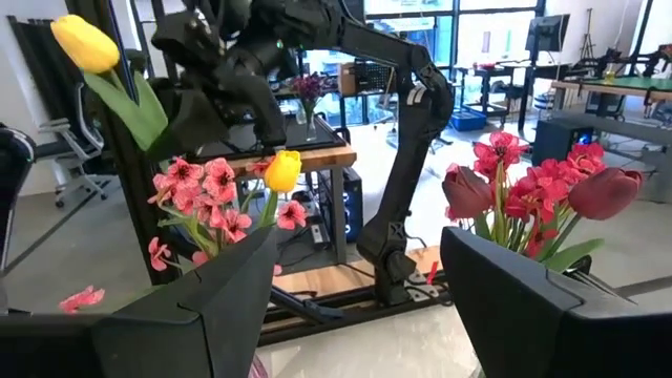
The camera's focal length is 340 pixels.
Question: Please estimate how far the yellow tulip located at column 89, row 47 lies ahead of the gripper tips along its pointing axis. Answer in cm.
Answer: 19.4 centimeters

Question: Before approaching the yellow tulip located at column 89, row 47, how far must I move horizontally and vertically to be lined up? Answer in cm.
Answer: left: 20.6 centimeters / up: 6.4 centimeters

